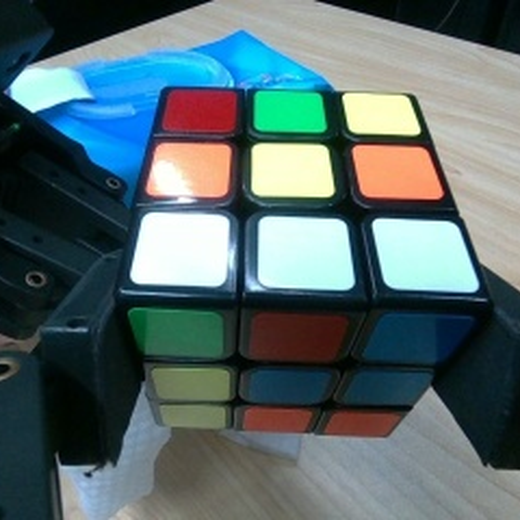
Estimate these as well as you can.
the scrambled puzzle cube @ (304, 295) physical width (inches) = 2.2
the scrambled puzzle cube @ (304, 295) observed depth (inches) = 2.8
